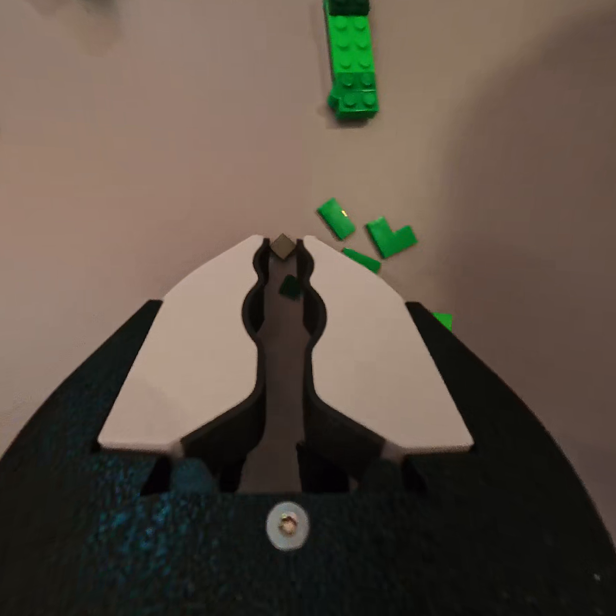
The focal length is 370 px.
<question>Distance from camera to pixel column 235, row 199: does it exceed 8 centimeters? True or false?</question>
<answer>true</answer>
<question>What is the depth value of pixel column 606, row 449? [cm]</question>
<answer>17.2 centimeters</answer>
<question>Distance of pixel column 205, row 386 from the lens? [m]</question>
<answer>0.074 meters</answer>
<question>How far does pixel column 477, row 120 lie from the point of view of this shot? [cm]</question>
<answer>16.1 centimeters</answer>
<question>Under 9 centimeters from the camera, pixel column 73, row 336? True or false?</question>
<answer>false</answer>
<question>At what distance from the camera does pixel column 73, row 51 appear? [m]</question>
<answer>0.130 meters</answer>
